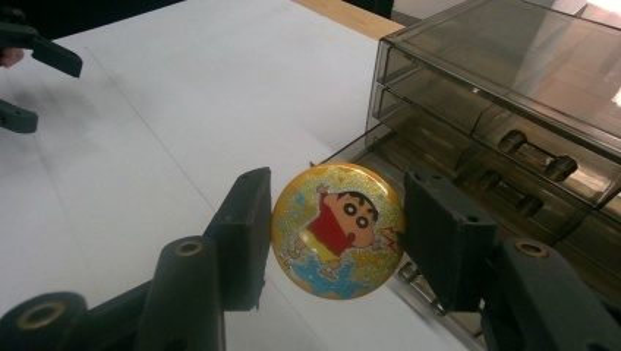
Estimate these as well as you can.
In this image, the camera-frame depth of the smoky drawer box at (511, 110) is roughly 0.17m.
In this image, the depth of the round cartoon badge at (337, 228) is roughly 0.08m.
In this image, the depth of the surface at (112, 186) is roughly 0.27m.
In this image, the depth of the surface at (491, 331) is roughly 0.06m.
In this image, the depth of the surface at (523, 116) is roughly 0.16m.
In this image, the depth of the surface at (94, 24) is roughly 0.49m.
